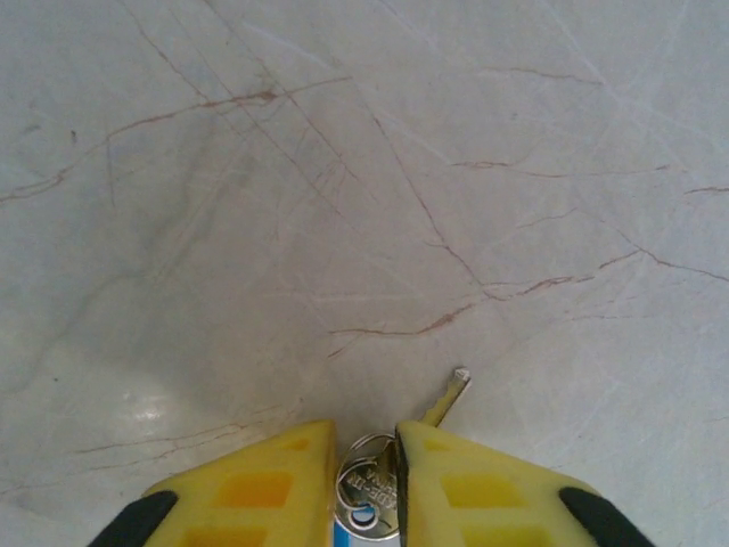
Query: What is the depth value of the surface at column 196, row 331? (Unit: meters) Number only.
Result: 0.083
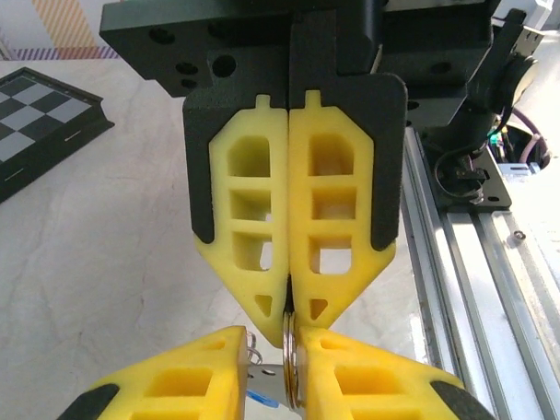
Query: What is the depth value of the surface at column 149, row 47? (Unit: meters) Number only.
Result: 0.098
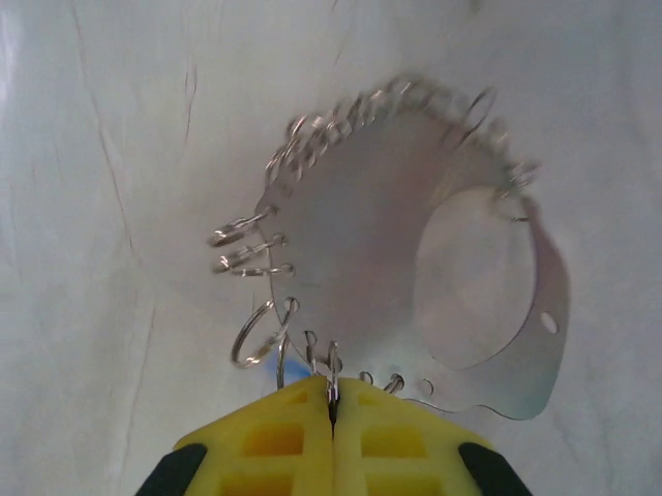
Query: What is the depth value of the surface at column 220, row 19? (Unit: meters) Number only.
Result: 0.173
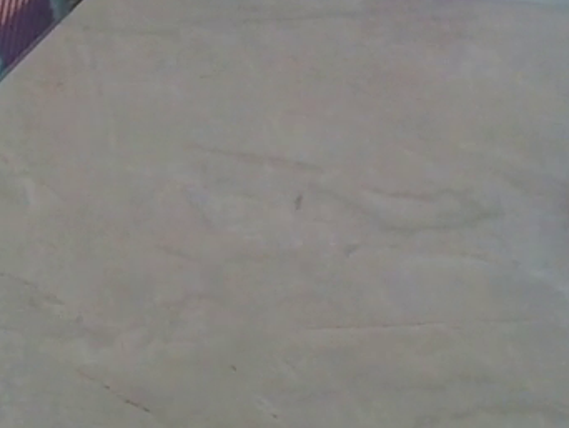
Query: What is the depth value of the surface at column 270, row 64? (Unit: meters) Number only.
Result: 0.452
